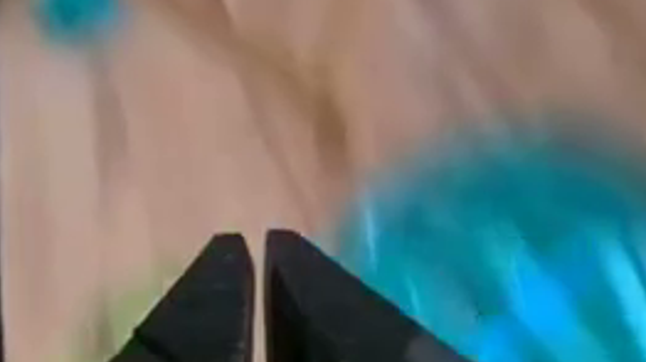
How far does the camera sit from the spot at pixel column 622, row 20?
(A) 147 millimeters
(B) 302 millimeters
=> B
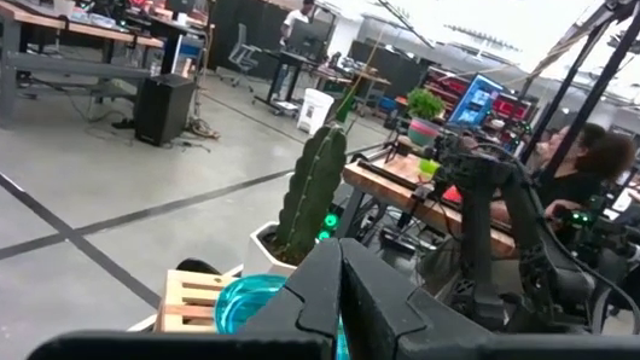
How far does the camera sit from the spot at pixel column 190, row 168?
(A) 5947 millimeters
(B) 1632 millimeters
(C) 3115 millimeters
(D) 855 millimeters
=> C
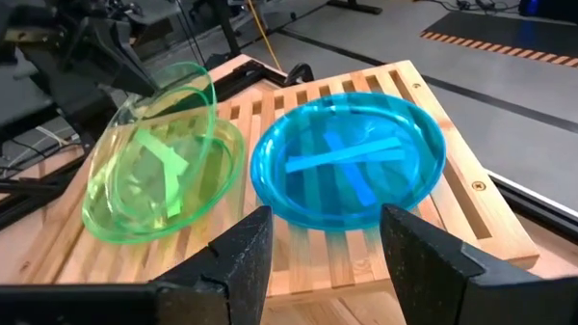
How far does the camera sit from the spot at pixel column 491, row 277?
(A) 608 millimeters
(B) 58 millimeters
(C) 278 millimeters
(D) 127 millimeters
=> B
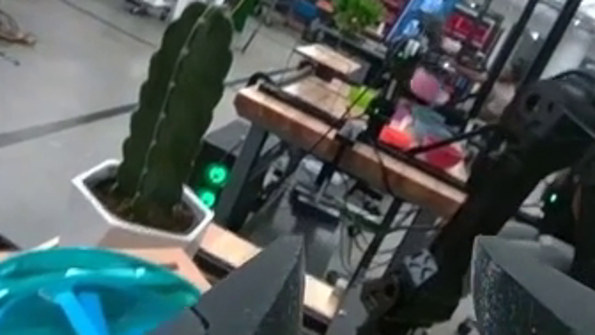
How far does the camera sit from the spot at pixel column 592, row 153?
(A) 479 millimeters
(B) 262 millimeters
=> A
